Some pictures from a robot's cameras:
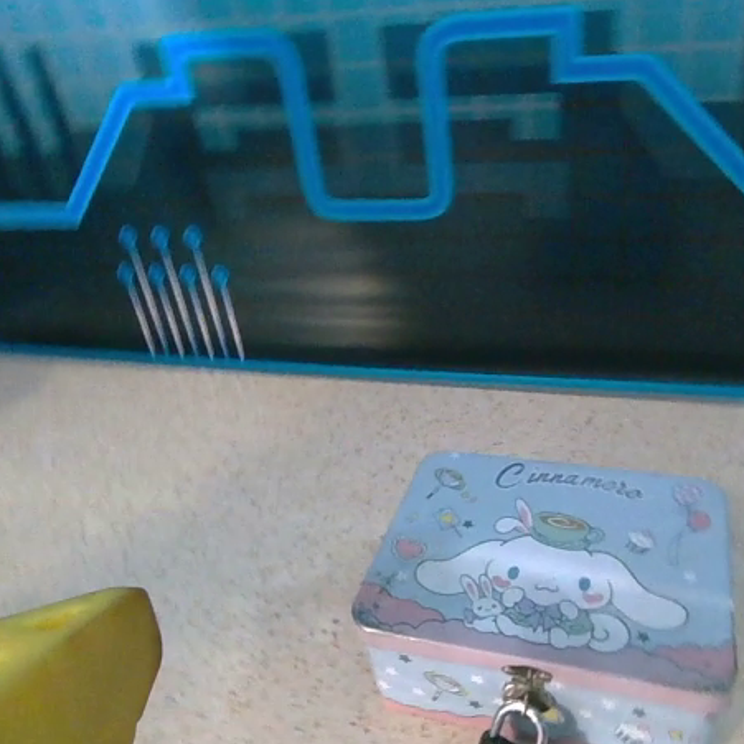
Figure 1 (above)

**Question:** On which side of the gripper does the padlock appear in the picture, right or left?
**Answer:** right

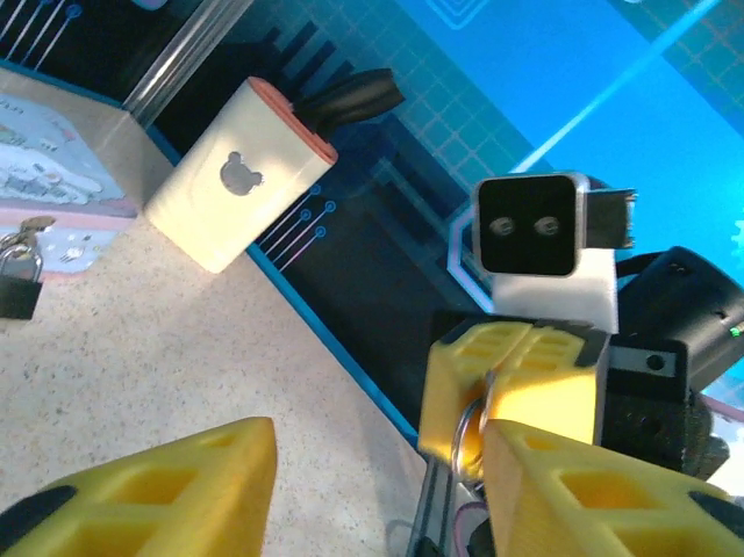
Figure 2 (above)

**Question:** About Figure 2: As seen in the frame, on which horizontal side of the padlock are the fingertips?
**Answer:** right

